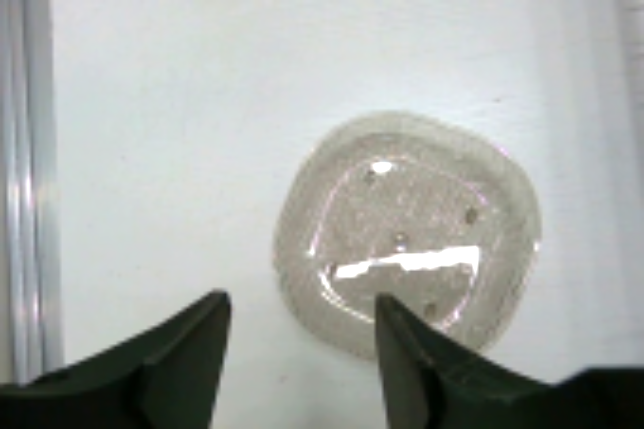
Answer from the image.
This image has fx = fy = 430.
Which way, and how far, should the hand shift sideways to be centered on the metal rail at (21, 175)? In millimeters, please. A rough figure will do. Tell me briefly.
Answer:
226 mm to the left, approximately.
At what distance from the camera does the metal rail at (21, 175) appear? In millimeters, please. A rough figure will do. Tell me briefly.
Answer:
Roughly 328 mm.
